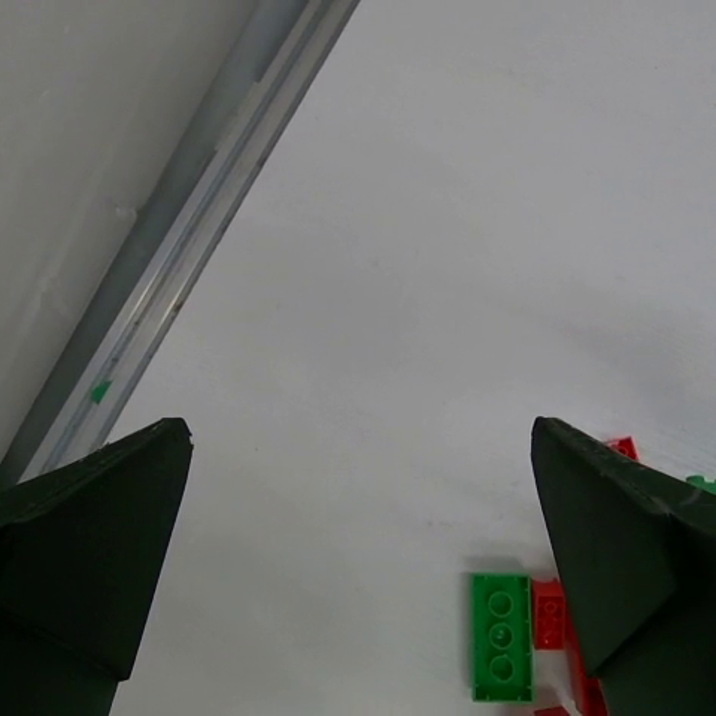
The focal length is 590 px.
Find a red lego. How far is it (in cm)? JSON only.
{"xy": [548, 592], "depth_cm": 30.6}
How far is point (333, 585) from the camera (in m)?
0.327
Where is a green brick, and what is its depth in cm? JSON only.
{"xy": [498, 595], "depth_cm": 31.5}
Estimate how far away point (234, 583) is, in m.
0.329
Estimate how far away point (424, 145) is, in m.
0.400
